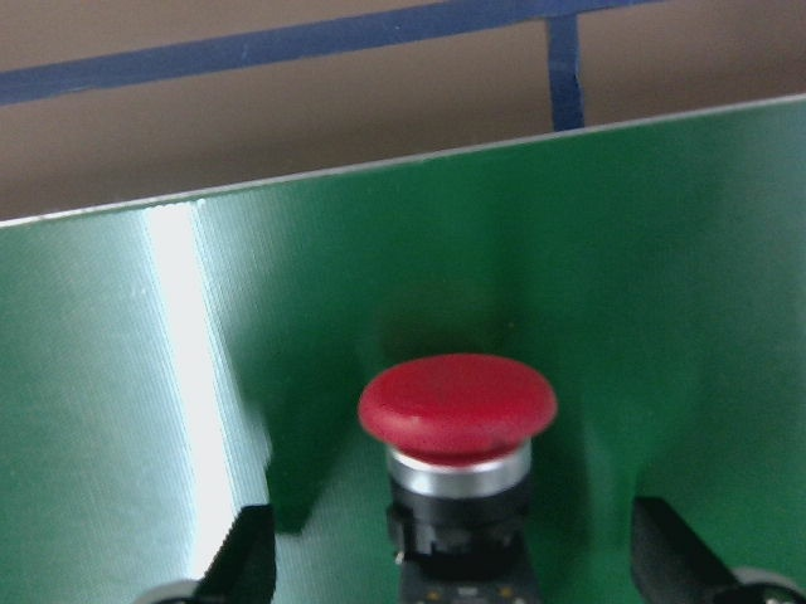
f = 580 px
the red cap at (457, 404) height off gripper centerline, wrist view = 0.04m up
